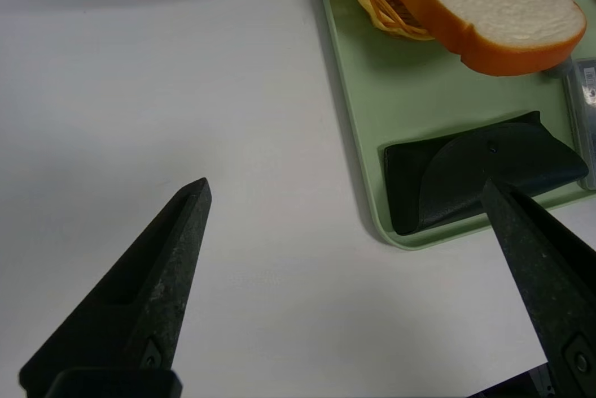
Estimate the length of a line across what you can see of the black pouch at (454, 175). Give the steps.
Actual size ≈ 16.2 cm
Endpoints: (387, 193), (569, 147)
Size in pixels = √((569 − 387)² + (193 − 147)²) = 188 px
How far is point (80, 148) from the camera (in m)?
0.250
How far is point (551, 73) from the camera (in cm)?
33.5
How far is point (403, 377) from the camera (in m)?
0.302
